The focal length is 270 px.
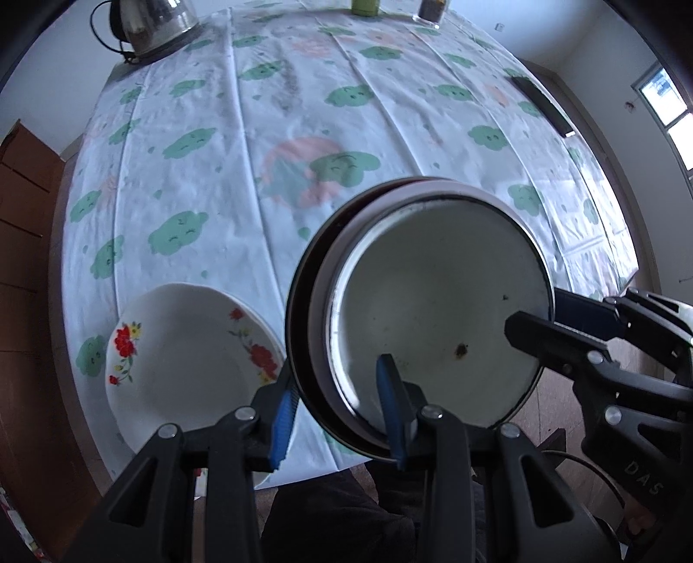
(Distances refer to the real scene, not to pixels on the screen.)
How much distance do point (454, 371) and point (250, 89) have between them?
1.263ft

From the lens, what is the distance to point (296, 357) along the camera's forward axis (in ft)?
0.312

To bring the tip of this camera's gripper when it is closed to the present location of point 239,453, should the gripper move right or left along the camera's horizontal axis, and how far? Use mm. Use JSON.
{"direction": "left", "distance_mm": 27}

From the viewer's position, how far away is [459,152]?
25.6 centimetres

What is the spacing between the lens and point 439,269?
0.128 m

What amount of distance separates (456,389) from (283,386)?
3.71 inches

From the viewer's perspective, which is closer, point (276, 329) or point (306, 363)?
point (306, 363)

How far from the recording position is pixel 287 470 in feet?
0.661

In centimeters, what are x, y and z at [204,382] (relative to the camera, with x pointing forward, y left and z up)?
(19.9, 11.6, -7.4)

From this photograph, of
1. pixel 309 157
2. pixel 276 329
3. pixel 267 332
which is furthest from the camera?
pixel 309 157

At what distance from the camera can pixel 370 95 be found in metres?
0.262

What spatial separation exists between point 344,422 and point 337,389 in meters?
0.015

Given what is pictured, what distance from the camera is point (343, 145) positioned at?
0.247 meters

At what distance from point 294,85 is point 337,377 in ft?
1.151

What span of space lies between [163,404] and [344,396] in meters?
0.203

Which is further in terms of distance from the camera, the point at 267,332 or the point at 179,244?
the point at 179,244

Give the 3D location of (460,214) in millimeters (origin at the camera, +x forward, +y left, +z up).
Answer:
(102, -52, 35)

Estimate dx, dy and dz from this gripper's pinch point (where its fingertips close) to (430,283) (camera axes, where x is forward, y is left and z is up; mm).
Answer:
(2, -48, 42)

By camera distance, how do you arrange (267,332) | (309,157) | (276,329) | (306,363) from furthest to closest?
(309,157) > (276,329) > (267,332) > (306,363)

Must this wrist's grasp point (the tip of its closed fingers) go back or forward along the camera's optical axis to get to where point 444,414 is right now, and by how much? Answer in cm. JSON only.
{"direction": "back", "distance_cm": 5.6}

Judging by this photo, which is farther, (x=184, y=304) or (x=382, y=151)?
(x=382, y=151)

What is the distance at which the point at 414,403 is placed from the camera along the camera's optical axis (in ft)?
0.275

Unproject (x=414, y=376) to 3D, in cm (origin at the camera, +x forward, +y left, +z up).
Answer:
(13.8, -4.2, -4.5)

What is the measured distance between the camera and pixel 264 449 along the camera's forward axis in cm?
6.7

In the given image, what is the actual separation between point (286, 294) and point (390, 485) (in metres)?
0.488

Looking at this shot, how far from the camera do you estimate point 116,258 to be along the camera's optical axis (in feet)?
0.716

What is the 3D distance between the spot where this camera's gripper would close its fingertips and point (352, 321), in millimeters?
24
